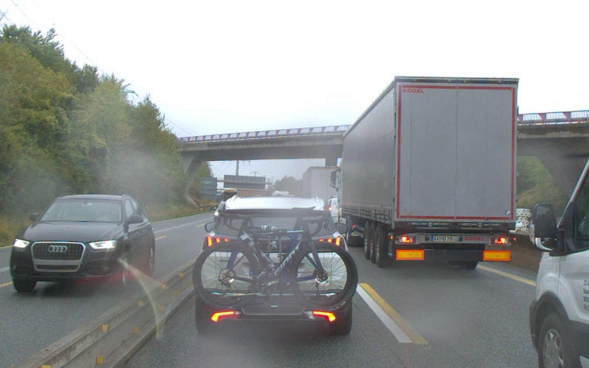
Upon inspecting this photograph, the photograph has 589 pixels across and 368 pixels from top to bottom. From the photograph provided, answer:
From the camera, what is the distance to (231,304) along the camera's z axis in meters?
7.09

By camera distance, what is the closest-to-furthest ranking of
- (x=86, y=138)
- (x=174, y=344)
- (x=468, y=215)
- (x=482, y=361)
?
(x=482, y=361) → (x=174, y=344) → (x=468, y=215) → (x=86, y=138)

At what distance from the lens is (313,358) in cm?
698

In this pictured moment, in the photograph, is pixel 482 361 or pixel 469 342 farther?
pixel 469 342

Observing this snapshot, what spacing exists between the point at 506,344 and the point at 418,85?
25.0ft

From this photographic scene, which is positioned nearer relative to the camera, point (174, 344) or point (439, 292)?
point (174, 344)

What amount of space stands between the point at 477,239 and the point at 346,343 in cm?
832

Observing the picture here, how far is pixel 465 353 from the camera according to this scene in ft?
24.4

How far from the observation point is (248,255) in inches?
281

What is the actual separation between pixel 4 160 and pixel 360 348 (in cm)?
3091

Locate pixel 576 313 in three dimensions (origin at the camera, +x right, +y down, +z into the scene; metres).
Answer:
(2.10, 0.92, 5.36)

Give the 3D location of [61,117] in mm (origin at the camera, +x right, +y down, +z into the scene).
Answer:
(-14291, -3896, 44729)

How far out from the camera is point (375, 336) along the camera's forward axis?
27.6ft

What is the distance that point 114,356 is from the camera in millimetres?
6406

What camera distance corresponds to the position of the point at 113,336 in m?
6.42

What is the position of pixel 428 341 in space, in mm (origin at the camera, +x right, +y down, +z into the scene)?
(1492, 1676, 8011)

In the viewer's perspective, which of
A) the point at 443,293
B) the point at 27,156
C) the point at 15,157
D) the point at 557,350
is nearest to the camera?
the point at 557,350

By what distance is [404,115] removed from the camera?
14.7 metres

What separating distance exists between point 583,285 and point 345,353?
8.49 feet

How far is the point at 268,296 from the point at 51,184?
32.6 m

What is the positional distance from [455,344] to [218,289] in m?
2.70

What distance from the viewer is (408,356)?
7216 millimetres

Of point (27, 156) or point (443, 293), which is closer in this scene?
point (443, 293)
